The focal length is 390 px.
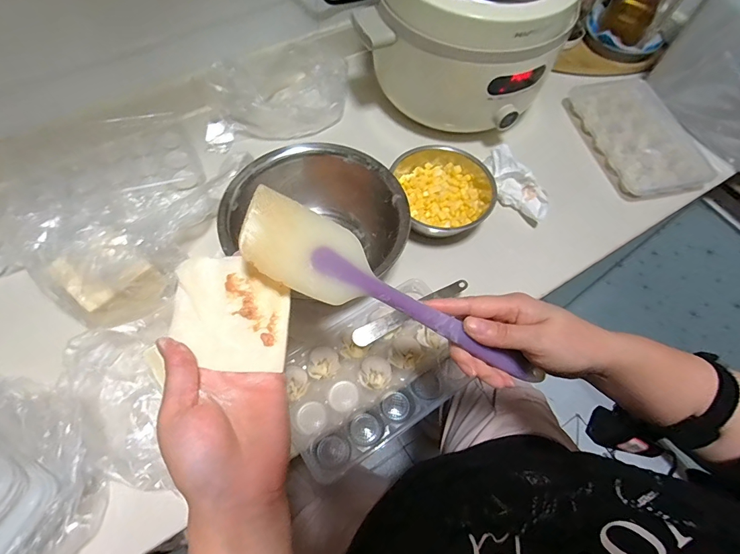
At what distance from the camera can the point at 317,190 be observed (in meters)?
0.53

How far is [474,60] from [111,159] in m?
0.51

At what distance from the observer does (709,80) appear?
0.59 m

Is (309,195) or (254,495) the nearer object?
(254,495)

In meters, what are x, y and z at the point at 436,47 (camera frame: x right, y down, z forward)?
(0.084, -0.292, 0.527)

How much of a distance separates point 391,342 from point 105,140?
50.0 centimetres

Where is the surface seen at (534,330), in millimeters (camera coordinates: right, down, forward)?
(122, 41, 290)

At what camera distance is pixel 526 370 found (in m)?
0.32

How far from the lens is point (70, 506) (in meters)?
0.33

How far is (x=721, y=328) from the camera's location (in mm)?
789

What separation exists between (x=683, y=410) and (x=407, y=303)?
0.798 ft

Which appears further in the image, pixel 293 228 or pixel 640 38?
pixel 640 38

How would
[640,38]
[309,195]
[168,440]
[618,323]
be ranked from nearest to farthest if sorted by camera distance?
[168,440] < [309,195] < [640,38] < [618,323]

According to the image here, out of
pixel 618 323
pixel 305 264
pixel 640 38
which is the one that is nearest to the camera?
pixel 305 264

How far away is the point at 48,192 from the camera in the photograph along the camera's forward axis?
52.4 cm

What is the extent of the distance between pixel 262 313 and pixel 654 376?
300 millimetres

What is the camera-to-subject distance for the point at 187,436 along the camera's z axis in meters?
0.21

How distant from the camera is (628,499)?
244 millimetres

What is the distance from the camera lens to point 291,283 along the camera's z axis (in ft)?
0.83

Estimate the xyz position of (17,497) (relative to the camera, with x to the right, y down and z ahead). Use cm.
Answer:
(-30.1, 18.8, 31.7)

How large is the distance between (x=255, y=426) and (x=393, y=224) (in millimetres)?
314

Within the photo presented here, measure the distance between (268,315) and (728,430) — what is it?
38.1 cm

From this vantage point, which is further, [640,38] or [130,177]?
[640,38]
